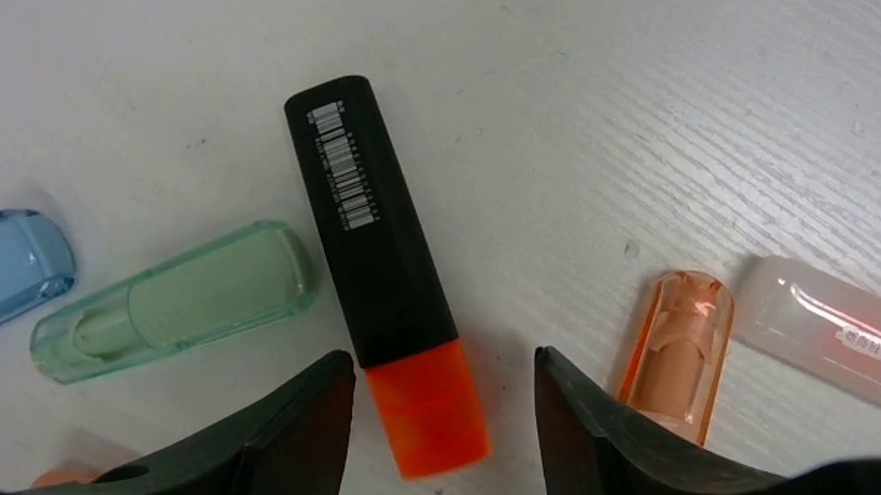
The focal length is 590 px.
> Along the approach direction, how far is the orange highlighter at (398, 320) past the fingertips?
0.8 centimetres
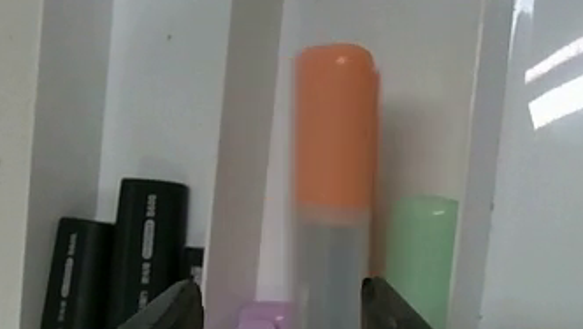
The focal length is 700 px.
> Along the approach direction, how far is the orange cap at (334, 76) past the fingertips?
7.1 centimetres
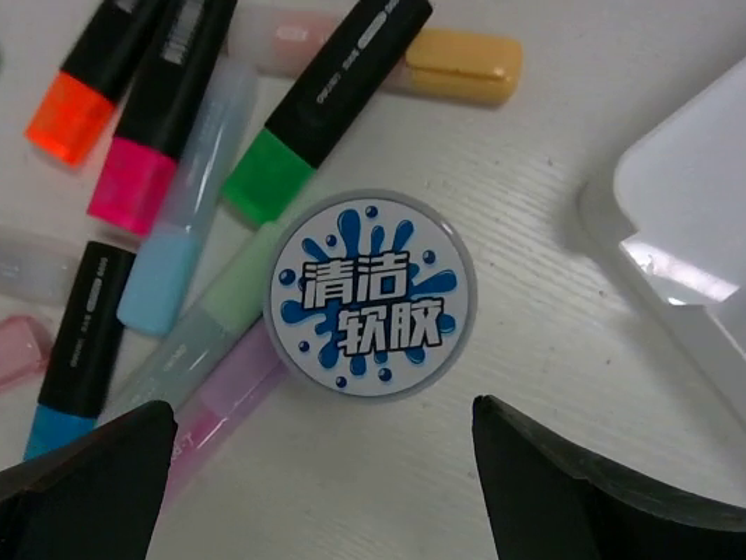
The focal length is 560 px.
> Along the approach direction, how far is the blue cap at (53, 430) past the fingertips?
3.8 centimetres
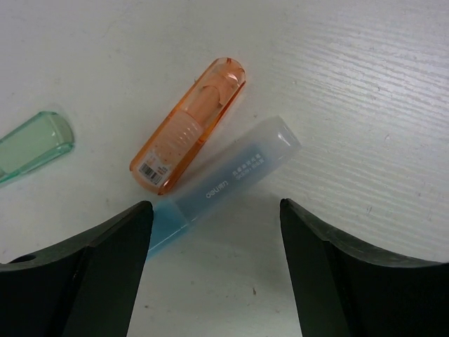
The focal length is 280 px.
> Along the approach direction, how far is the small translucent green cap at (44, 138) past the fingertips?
3.7 centimetres
